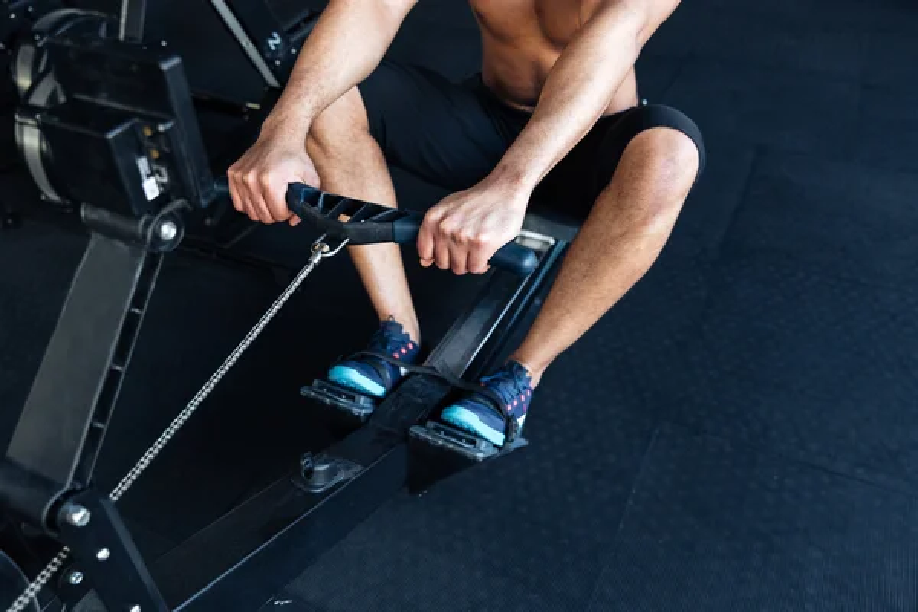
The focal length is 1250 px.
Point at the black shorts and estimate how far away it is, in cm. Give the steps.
Location: (487, 132)
Endpoints: (367, 113), (701, 169)
Size in pixels = √((701 − 367)² + (169 − 113)²) = 339 px
Actual size ≈ 63.4 cm
Depth = focal length × actual size / size in pixels = 1250 × 63.4 / 339 = 233.8 cm
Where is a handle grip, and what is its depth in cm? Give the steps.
Location: (381, 225)
Endpoints: (286, 201), (537, 262)
Size in pixels = √((537 − 286)² + (262 − 201)²) = 258 px
Actual size ≈ 35.9 cm
Depth = focal length × actual size / size in pixels = 1250 × 35.9 / 258 = 173.9 cm
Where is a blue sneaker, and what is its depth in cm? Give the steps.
Location: (487, 404)
Endpoints: (459, 427), (531, 377)
Size in pixels = √((531 − 459)² + (427 − 377)²) = 88 px
Actual size ≈ 15.8 cm
Depth = focal length × actual size / size in pixels = 1250 × 15.8 / 88 = 224.4 cm
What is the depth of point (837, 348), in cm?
250.6
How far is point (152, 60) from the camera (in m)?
1.504
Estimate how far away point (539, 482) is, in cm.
228.6
